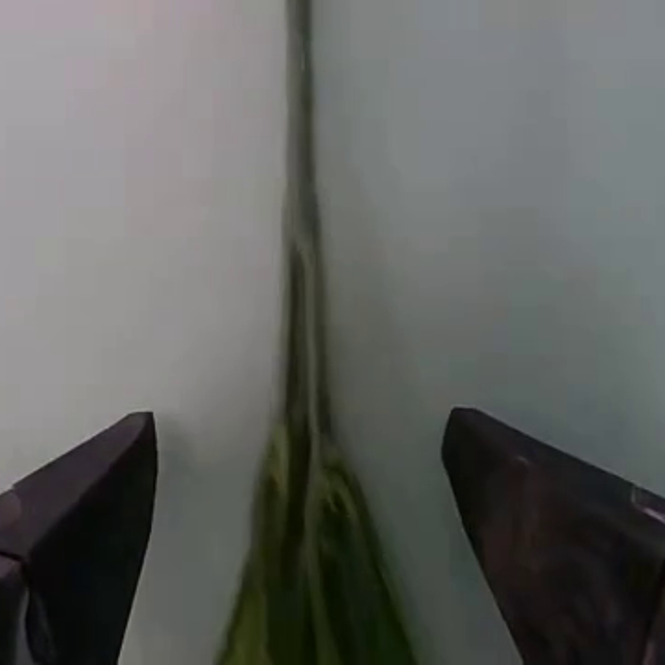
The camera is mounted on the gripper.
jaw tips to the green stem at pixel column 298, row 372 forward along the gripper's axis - 7mm
